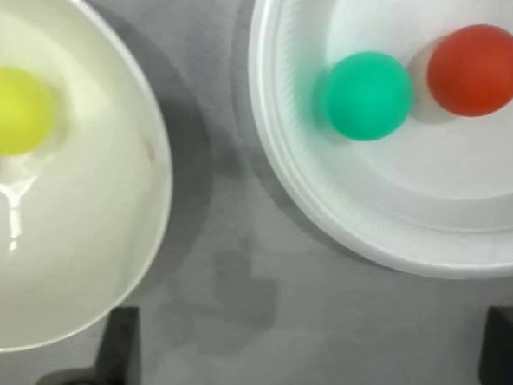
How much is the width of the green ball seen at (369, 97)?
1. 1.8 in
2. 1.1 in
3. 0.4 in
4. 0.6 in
1. 1.8 in
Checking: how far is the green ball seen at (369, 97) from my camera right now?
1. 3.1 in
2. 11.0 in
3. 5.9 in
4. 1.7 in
2. 11.0 in
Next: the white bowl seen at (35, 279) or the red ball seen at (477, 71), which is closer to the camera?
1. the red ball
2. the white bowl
1. the red ball
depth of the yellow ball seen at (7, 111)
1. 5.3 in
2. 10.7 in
2. 10.7 in
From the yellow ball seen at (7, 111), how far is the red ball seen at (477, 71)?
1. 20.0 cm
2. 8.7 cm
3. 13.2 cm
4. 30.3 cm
1. 20.0 cm
